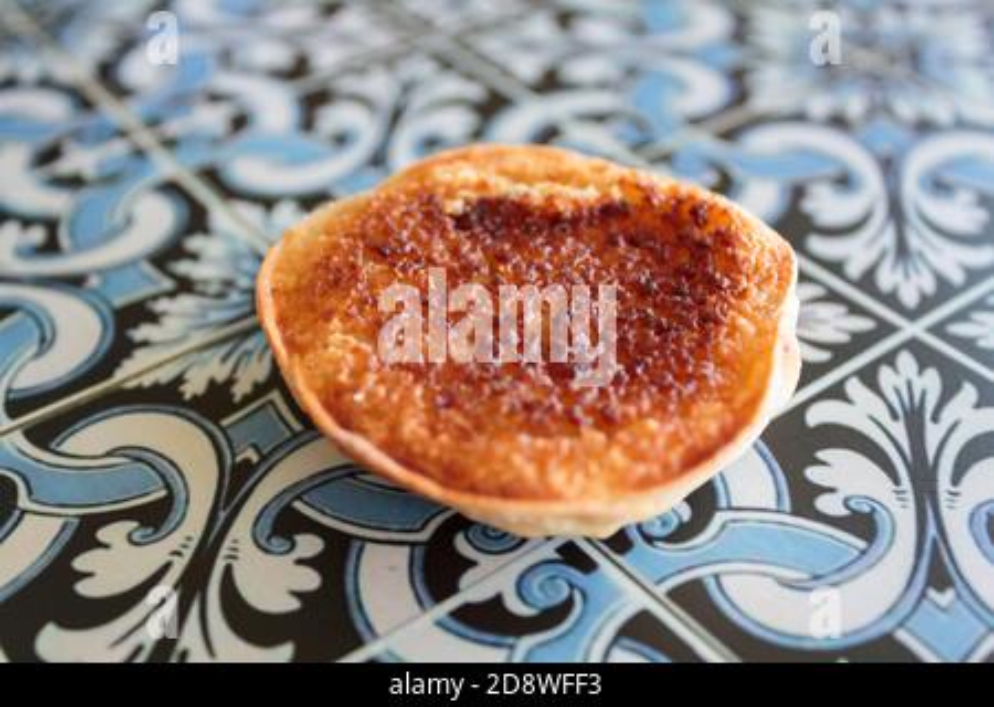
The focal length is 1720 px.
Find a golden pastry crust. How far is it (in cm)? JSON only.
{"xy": [522, 407], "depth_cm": 30.2}
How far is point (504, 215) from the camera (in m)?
0.339
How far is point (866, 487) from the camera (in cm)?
32.3
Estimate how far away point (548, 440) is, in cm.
29.7
